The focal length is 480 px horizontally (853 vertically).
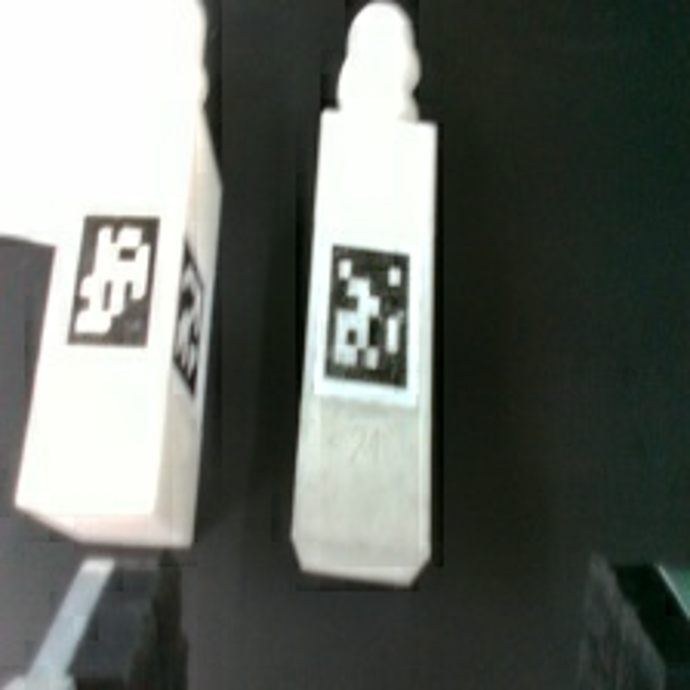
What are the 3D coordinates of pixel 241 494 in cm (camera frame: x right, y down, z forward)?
(-3.2, 2.5, 14.2)

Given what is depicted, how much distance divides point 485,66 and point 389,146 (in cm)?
5.7

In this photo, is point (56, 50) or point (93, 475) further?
point (56, 50)

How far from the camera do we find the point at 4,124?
0.157 m

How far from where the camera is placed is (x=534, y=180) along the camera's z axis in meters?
0.159

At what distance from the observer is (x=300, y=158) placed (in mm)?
158

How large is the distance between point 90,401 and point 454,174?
112 mm

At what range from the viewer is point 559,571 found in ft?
0.462

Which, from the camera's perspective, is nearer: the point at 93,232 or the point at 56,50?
the point at 93,232

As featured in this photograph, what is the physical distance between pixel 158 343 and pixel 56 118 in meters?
0.076

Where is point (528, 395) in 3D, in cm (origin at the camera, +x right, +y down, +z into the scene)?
(5.4, 1.0, 14.9)

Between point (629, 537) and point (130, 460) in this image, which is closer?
point (130, 460)

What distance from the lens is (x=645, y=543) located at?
0.142m

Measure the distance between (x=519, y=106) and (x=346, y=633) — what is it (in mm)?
110

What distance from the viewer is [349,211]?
12.3 centimetres

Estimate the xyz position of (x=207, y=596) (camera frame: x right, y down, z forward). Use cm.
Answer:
(-4.0, 4.1, 13.7)

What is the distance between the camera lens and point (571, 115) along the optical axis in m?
0.163

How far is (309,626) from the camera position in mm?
137

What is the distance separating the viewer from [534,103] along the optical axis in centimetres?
16.4

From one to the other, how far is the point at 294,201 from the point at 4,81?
0.098 meters
